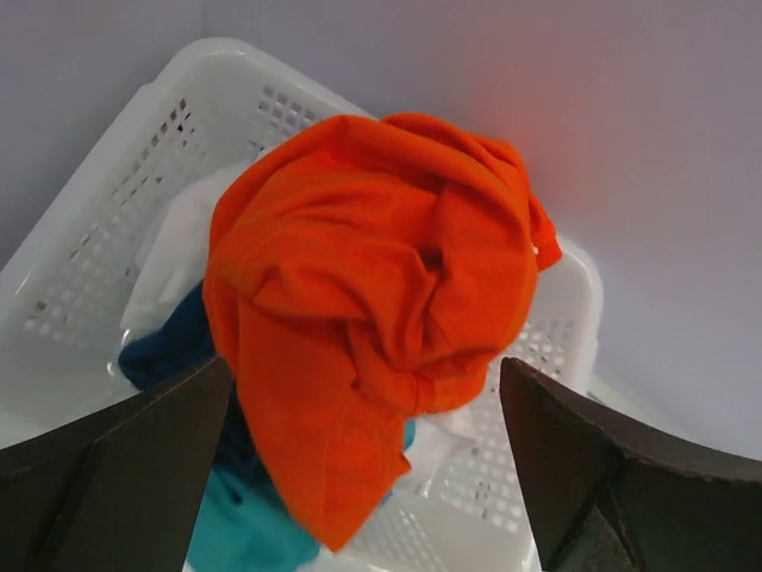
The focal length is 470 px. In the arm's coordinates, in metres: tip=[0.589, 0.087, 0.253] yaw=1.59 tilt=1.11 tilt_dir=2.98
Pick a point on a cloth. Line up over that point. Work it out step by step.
Cloth: at (374, 267)
Spot straight below the gripper: (318, 376)
Error right in the picture ≈ 0.015 m
Error up in the picture ≈ 0.044 m
Picture right, in the arm's axes = (cos(yaw), sin(yaw)) = (cos(1.59), sin(1.59)) = (-0.019, 1.000)
Picture up, in the arm's axes = (-sin(yaw), cos(yaw)) = (-1.000, -0.019)
Move = error right × picture right + error up × picture up = 0.015 × (-0.019, 1.000) + 0.044 × (-1.000, -0.019) = (-0.044, 0.014) m
Goal = tip + move = (0.589, 0.087) + (-0.044, 0.014) = (0.545, 0.101) m
Distance to move = √((-0.044)² + 0.014²) = 0.046 m
Lined up before the move (within 0.02 m)? 0.046 ≥ 0.02, so no
